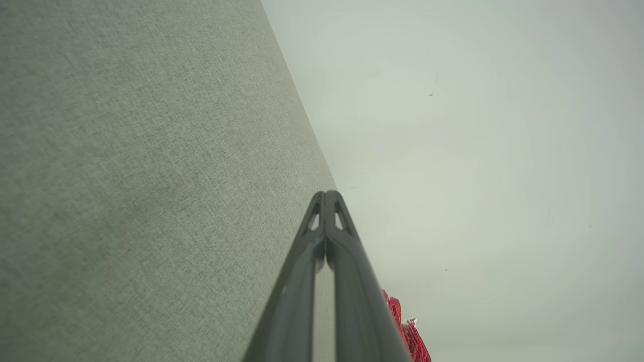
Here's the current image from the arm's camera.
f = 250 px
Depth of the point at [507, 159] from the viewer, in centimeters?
Approximately 60.9 cm.
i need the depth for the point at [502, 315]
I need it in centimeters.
Approximately 87.5 cm.
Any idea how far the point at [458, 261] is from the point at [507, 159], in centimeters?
Approximately 35.9 cm.
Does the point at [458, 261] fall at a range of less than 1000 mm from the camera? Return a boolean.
True
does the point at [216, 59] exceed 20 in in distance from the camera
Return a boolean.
False
